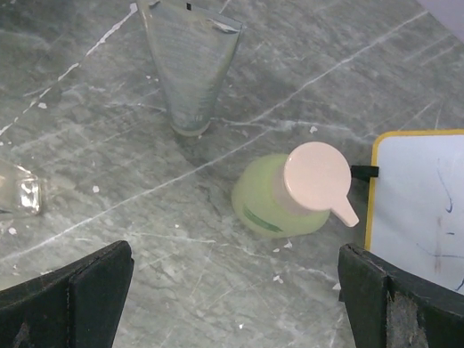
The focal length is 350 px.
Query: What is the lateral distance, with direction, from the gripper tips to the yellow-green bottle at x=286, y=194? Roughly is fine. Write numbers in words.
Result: one inch to the right
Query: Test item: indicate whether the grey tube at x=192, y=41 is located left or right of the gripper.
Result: left
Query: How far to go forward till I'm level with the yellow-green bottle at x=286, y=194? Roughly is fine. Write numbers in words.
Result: three inches
